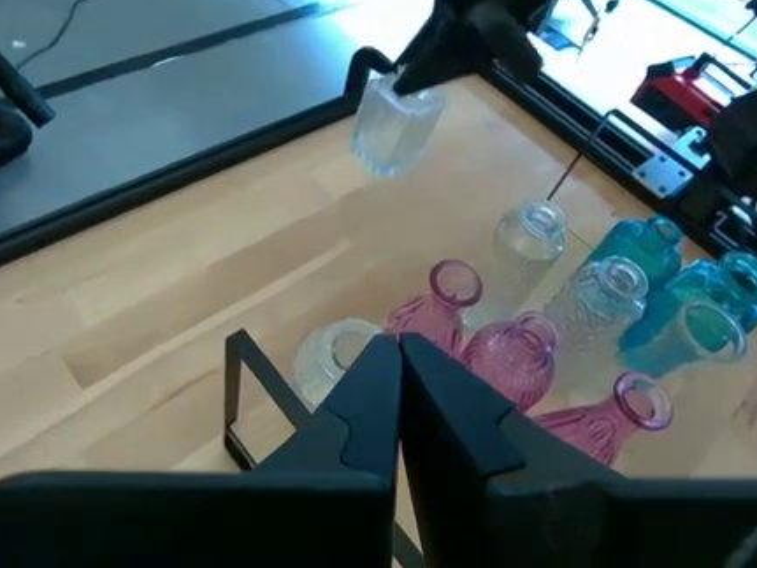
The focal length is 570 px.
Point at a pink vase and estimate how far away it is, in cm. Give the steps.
Location: (508, 350)
Edges: (491, 326), (549, 384)
Size in pixels = √((549 - 491)² + (384 - 326)²) = 82 px
Physical size ≈ 5.2 cm
Distance from the camera = focal length × physical size / size in pixels = 570 × 5.2 / 82 = 36.1 cm
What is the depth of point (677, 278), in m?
0.457
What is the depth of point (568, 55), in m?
2.522
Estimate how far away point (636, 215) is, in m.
0.700
